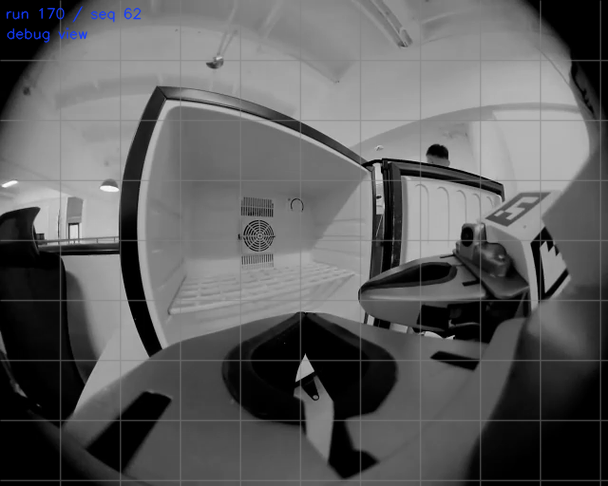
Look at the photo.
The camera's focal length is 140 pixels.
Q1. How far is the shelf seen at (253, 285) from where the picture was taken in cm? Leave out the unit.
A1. 24.1

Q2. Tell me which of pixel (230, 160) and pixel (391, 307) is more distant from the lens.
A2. pixel (230, 160)

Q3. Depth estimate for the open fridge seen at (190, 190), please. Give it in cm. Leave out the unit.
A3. 25.5

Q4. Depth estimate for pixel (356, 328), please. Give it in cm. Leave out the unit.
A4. 7.5

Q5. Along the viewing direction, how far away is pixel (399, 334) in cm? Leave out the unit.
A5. 6.2

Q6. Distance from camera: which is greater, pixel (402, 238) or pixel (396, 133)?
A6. pixel (396, 133)

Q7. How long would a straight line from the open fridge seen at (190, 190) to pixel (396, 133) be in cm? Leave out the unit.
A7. 252.9

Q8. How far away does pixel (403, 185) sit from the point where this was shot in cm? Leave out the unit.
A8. 25.5

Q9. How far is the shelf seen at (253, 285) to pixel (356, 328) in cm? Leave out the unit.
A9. 20.8

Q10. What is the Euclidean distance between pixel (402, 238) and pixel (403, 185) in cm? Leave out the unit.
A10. 11.2

